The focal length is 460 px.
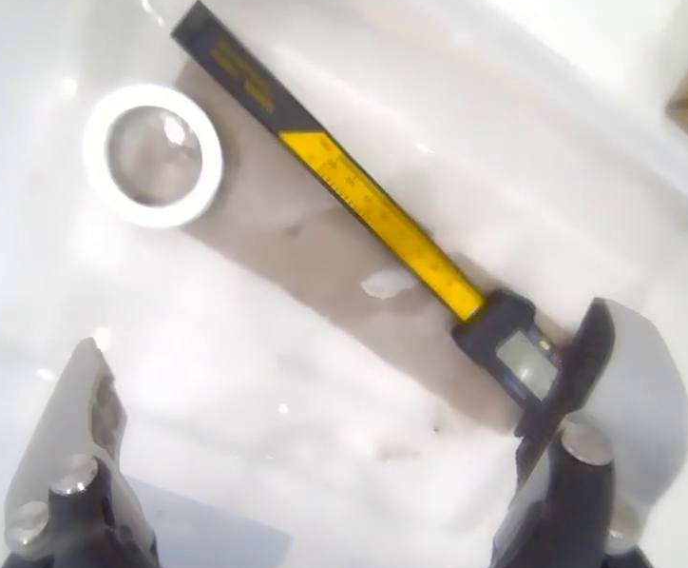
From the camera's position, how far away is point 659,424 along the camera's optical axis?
0.083 meters

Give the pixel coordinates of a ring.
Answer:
[100,152]

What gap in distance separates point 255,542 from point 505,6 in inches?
10.98

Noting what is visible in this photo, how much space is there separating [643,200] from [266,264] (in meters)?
0.172

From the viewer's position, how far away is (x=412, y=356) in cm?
21.5

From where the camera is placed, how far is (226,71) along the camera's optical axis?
0.171 metres

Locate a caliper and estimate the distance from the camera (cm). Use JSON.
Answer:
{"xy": [353, 185], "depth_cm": 18.4}

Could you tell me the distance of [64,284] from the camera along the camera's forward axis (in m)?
0.195

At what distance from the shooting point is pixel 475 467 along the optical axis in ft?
0.776

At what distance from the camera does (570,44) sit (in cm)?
18.7

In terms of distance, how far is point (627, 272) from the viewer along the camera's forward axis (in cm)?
21.5

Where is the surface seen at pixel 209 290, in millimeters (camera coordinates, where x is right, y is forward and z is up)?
(-59, 200, -3)

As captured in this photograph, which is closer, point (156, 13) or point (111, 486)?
point (111, 486)

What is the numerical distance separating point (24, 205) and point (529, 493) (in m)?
0.208

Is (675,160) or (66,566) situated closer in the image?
(66,566)

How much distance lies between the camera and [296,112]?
17.6 cm

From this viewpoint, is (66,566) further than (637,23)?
No

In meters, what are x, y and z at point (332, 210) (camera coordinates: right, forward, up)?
(-0.005, 0.194, 0.030)

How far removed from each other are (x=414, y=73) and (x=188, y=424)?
0.186m
